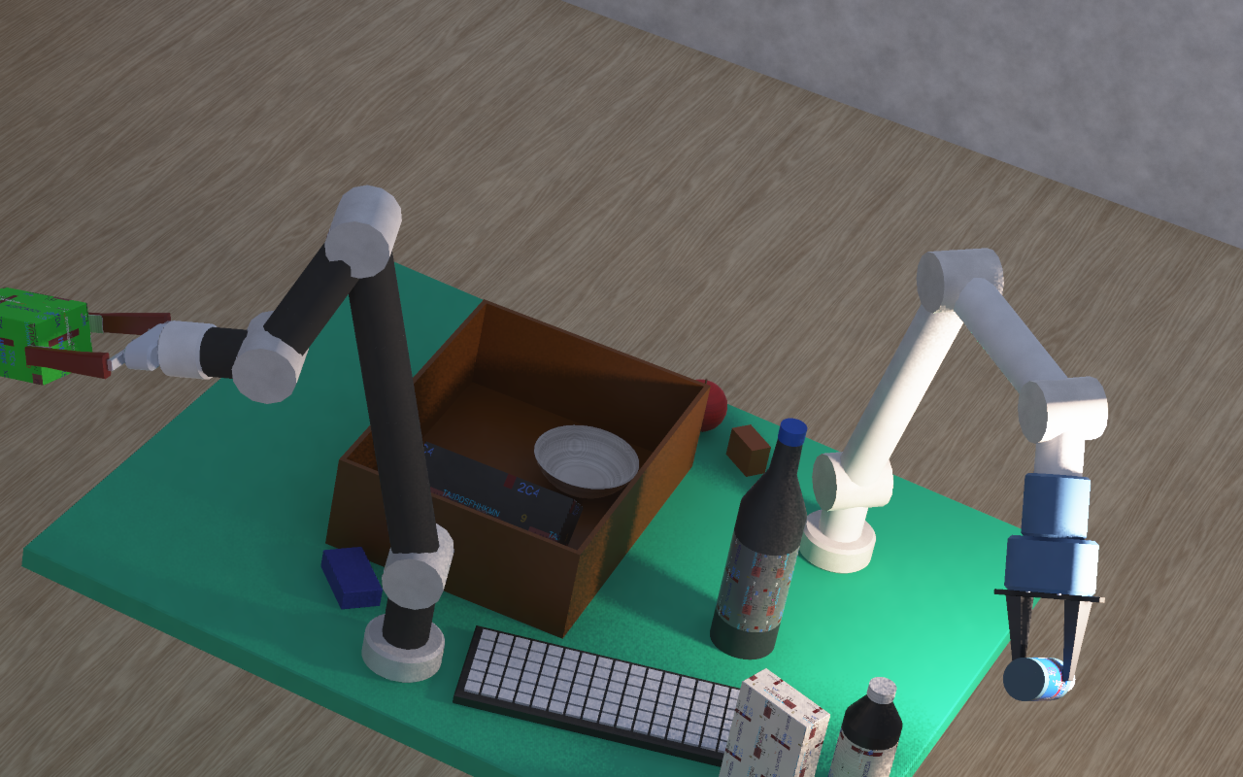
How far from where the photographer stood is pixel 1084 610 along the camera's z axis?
4118mm

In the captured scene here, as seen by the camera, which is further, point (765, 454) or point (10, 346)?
point (765, 454)

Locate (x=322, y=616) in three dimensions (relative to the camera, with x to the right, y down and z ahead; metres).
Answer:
(-0.333, 0.254, 4.326)

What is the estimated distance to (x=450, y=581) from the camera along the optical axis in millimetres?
4390

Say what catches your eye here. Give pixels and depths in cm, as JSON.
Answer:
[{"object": "bottle", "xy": [1035, 679], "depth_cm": 406.3}, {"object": "keyboard", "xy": [597, 695], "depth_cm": 426.7}]

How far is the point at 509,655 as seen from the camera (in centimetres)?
430.4

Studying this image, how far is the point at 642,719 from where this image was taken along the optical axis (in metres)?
4.248

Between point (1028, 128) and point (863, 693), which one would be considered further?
point (1028, 128)

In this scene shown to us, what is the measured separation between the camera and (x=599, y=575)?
4.427m

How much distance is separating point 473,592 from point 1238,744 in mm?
1954

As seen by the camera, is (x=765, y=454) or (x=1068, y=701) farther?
(x=1068, y=701)

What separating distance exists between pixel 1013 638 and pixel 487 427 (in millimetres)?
821

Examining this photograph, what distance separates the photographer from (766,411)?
6.479 meters

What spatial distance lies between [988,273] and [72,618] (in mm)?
1981

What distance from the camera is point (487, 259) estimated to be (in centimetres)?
671.1

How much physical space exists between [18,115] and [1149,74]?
204.6 cm

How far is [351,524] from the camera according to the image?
4.407 metres

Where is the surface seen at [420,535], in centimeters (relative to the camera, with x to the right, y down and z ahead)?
(-21.5, 15.8, 416.4)
